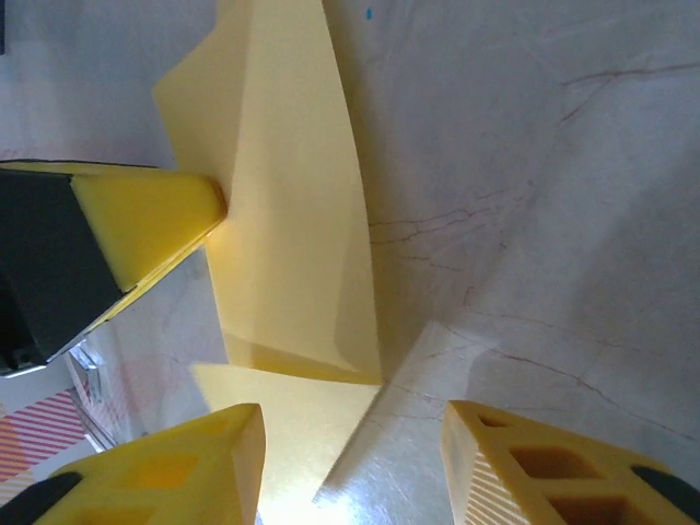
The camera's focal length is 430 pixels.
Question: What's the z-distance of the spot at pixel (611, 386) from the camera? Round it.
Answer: Roughly 7 centimeters

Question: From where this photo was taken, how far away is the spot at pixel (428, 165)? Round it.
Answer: Roughly 9 centimeters

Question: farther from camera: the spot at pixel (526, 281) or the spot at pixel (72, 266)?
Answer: The spot at pixel (72, 266)

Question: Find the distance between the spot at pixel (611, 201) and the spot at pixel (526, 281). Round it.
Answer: Roughly 2 centimeters

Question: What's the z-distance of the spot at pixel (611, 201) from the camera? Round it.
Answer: Roughly 6 centimeters

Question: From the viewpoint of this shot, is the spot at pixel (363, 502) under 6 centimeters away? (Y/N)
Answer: N

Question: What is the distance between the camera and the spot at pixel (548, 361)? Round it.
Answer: Roughly 8 centimeters

